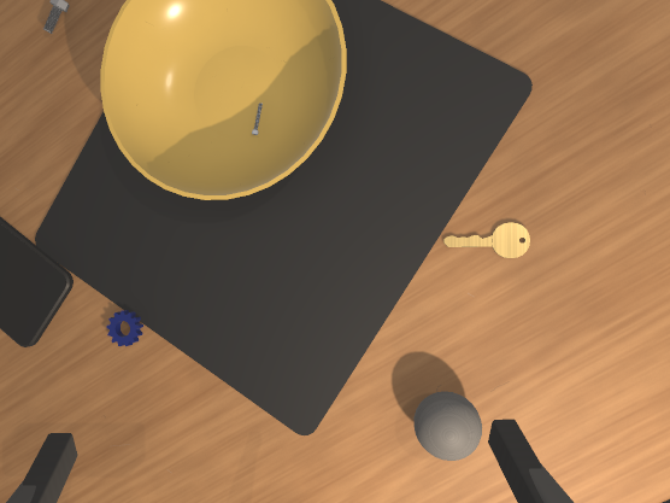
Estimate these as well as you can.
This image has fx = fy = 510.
What's the 3D distance the bolt near (257,120) to the ball near (447,426)? Give it in millimetres. Leave out the unit.

246

What distance is the gear near (117,332) from the camera at? Give it in millimetres. Leave out the unit.

385

Give the depth of the ball near (447,426) relative to the camera. Give it in millimetres. Leave out the unit.

319

How far from the camera would you say pixel (618,425) is? Give it in millimetres. Leave out the unit.

347

Pixel (307,134): more than 840 millimeters from the lens or not?

No.

